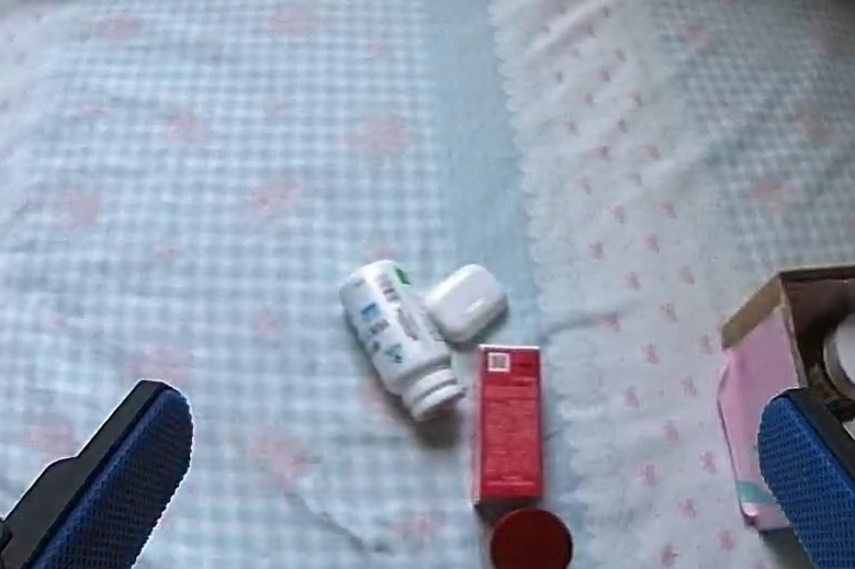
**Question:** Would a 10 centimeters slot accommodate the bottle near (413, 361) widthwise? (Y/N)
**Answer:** Y

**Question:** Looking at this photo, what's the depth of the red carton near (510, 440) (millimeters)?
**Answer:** It's about 413 millimeters away.

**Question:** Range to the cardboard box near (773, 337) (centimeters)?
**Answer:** Roughly 42.6 centimeters from the viewpoint.

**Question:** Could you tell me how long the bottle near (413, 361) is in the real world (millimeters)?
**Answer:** Best guess, 110 millimeters.

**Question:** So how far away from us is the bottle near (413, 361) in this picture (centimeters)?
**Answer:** The depth is 42.7 centimeters.

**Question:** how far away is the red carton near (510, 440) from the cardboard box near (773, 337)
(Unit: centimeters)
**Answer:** Around 19.1 centimeters, point to point.

